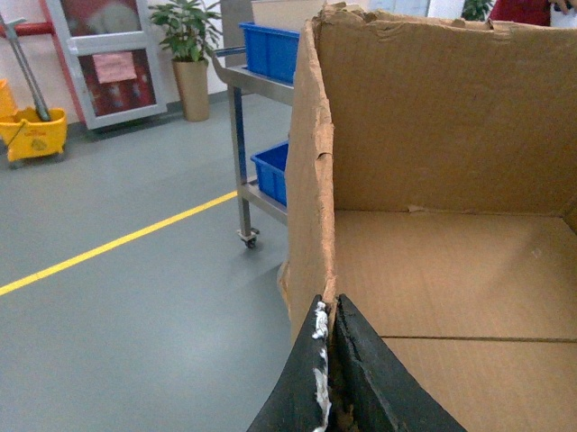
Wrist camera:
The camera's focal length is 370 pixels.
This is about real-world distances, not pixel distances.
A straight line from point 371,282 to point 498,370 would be 0.116 metres long.
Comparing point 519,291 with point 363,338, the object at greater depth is point 519,291.
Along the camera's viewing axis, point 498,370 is 0.277 metres out.
